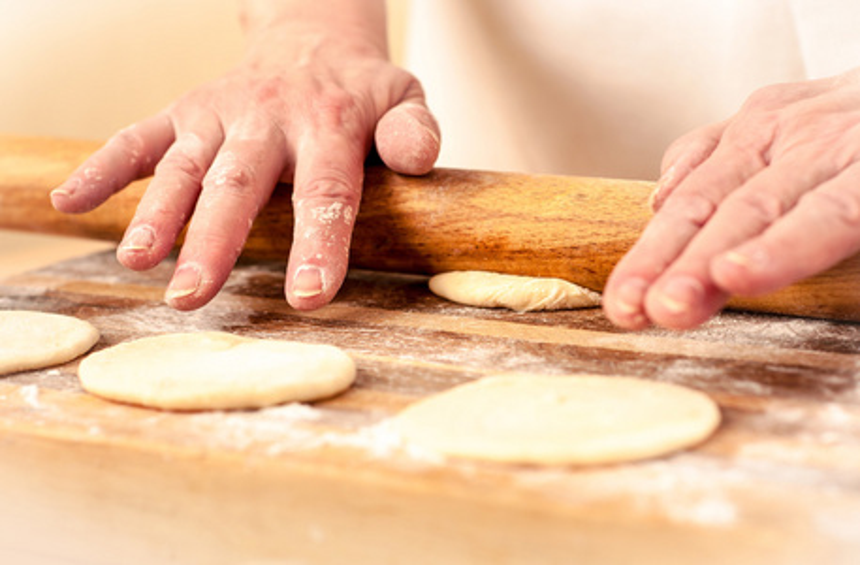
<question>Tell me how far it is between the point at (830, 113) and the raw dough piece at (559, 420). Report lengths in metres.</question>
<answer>0.18 meters.</answer>
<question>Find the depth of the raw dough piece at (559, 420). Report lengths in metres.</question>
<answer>0.47 meters.</answer>
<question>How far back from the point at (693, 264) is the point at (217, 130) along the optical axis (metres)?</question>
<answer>0.19 meters.</answer>
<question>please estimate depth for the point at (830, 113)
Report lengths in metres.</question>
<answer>0.55 meters.</answer>
